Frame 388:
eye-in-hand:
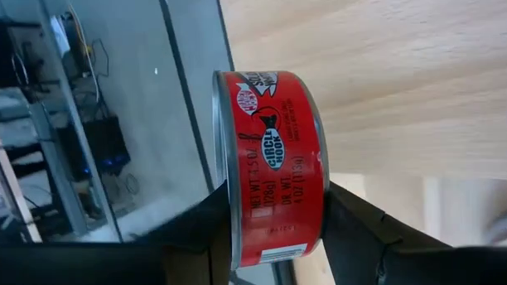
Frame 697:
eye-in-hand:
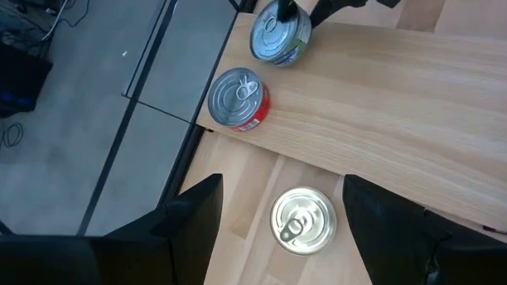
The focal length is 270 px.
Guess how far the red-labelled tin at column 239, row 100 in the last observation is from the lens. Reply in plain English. The depth of the red-labelled tin at column 239, row 100 in the last observation is 37cm.
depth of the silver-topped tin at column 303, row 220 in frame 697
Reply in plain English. The depth of the silver-topped tin at column 303, row 220 in frame 697 is 33cm.
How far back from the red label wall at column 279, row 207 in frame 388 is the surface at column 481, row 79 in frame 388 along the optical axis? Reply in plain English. Relative to the red label wall at column 279, row 207 in frame 388, the surface at column 481, row 79 in frame 388 is further back by 6cm.
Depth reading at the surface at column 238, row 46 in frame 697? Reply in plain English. The distance between the lens and the surface at column 238, row 46 in frame 697 is 43cm.
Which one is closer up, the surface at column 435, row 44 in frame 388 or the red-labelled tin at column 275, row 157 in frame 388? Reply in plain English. Depth-wise, of the surface at column 435, row 44 in frame 388 and the red-labelled tin at column 275, row 157 in frame 388, the nearer is the red-labelled tin at column 275, row 157 in frame 388.
